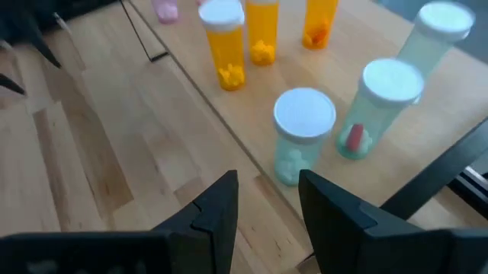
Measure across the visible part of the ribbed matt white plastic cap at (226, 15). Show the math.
True size ≈ 2.6 cm
Opposite edges: (199, 15), (244, 15)
Size in the image = 244 - 199 = 45 px
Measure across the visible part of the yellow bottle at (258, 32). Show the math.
True size ≈ 2.1 cm
Opposite edges: (248, 32), (276, 32)
Size in the image = 276 - 248 = 28 px
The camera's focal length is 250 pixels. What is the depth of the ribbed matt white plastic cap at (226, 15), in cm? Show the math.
Distance from the camera = focal length × true size / size in the image = 250 × 2.6 / 45 = 14.4 cm
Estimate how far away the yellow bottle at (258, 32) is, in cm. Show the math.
Distance from the camera = focal length × true size / size in the image = 250 × 2.1 / 28 = 18.8 cm
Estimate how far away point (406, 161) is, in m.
0.156
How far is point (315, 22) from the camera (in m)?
0.195
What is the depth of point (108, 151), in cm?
34.3
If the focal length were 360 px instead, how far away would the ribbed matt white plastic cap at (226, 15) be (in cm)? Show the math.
Distance from the camera = focal length × true size / size in the image = 360 × 2.6 / 45 = 20.8 cm
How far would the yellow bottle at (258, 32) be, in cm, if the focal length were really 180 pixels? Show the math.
Distance from the camera = focal length × true size / size in the image = 180 × 2.1 / 28 = 13.5 cm
